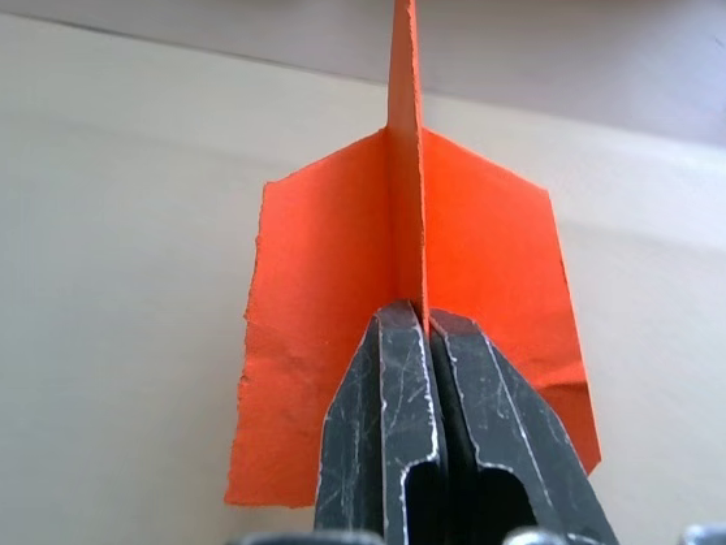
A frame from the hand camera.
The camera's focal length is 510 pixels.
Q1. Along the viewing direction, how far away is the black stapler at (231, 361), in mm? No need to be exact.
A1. Not found.

Q2. Give a pixel on a paper airplane, and its distance along the optical axis in mm.
A2. (337, 249), 132mm

Q3. the depth at the point at (690, 320), in mm? No need to be exact.
A3. 184mm.

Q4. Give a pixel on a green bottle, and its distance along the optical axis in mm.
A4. Not in this picture.

Q5. How far is the point at (324, 515) from me, looking through this camera, in mm? No need to be exact.
A5. 58mm.

